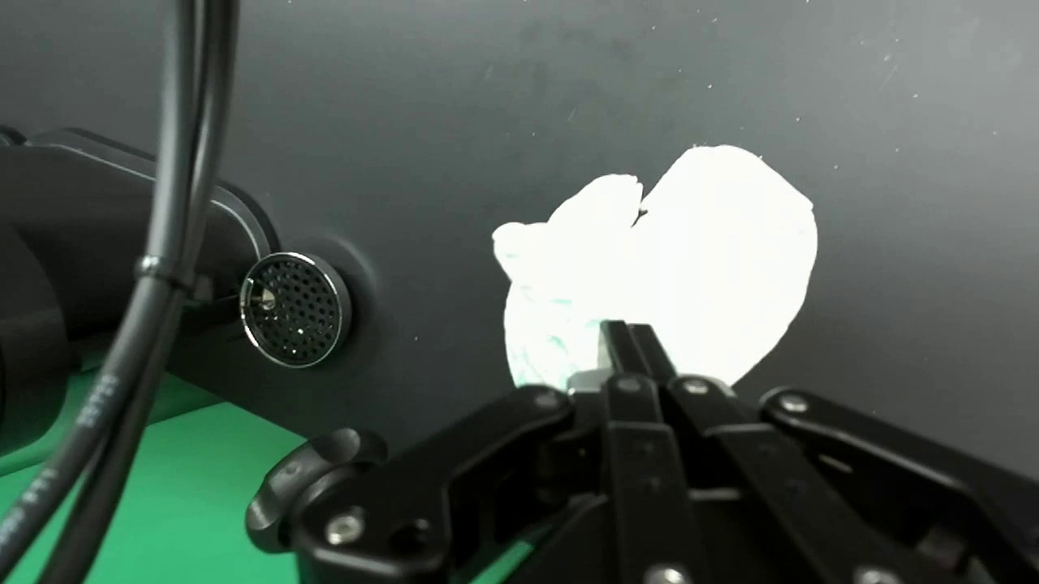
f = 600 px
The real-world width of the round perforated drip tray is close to 9.1 cm.
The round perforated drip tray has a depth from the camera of 46.0 cm.
